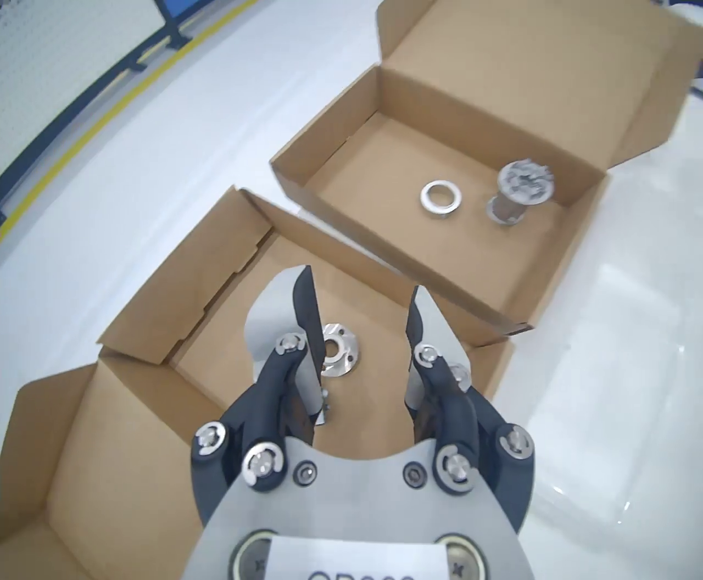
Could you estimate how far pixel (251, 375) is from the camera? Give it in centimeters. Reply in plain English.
Pixel (251, 375) has a depth from the camera of 30.1 cm.

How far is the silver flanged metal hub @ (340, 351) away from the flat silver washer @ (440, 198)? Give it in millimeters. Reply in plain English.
The straight-line distance between the silver flanged metal hub @ (340, 351) and the flat silver washer @ (440, 198) is 233 mm.

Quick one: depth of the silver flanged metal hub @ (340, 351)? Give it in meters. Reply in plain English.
The silver flanged metal hub @ (340, 351) is at a depth of 0.276 m.

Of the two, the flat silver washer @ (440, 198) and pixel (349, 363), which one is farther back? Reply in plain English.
Depth comparison of the flat silver washer @ (440, 198) and pixel (349, 363): the farther is the flat silver washer @ (440, 198).

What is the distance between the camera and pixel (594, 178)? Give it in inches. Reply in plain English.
From where the picture was taken, pixel (594, 178) is about 10.9 in away.

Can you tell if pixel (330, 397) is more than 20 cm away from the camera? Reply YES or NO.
YES.

